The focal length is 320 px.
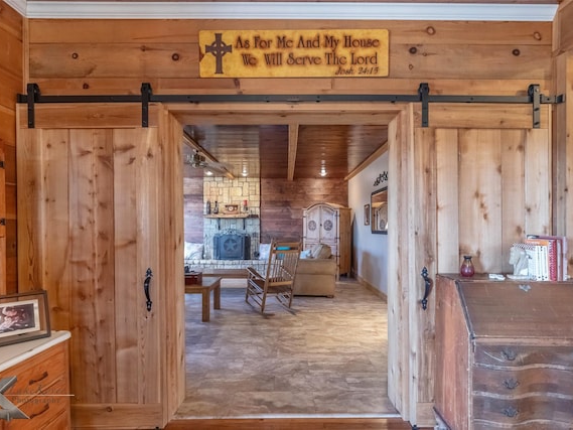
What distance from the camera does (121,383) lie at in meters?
1.91

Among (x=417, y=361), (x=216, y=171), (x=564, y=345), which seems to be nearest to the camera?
(x=564, y=345)

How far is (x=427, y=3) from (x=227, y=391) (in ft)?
9.45

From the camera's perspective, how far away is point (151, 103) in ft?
6.28

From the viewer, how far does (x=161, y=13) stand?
75.8 inches

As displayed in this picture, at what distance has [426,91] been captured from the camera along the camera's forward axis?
189 centimetres

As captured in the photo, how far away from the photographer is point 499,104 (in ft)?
6.25

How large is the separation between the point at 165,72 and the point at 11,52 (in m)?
0.85

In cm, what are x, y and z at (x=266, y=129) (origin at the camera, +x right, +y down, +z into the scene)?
(-25, -107, 396)

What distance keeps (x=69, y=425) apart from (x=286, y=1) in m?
2.63

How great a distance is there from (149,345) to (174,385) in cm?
34

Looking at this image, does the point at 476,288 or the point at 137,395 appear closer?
the point at 476,288

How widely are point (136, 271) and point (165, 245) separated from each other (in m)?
0.23

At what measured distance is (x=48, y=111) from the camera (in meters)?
1.91

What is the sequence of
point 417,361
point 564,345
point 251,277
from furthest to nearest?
point 251,277 → point 417,361 → point 564,345

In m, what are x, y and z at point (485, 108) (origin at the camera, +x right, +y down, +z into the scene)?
(1.21, -0.65, 1.91)

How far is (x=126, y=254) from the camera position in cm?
190

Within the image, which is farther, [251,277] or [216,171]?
[216,171]

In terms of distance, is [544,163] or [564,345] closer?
[564,345]

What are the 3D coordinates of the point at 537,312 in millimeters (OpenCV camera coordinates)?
(1186, 462, 1480)

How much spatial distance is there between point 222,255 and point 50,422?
6319 millimetres

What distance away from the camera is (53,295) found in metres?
1.92

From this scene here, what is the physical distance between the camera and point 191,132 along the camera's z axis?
13.5 feet
